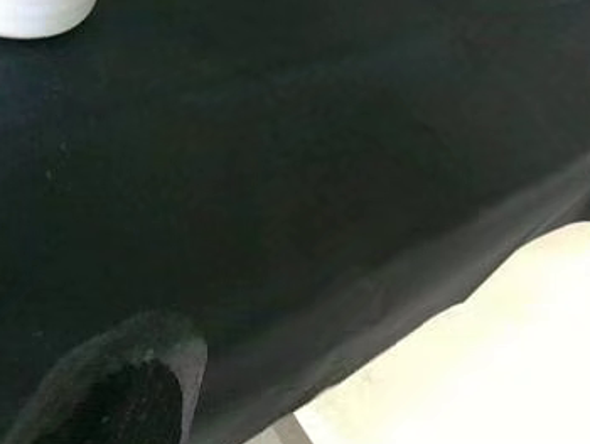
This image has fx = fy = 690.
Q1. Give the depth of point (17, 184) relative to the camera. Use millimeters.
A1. approximately 291 mm

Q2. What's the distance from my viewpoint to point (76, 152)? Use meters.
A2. approximately 0.309 m

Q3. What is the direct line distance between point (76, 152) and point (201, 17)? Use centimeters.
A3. approximately 11.6 cm

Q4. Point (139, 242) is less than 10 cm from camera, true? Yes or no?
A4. no

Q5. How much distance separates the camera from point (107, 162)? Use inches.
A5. approximately 12.3 in

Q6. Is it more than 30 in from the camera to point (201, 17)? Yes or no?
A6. no

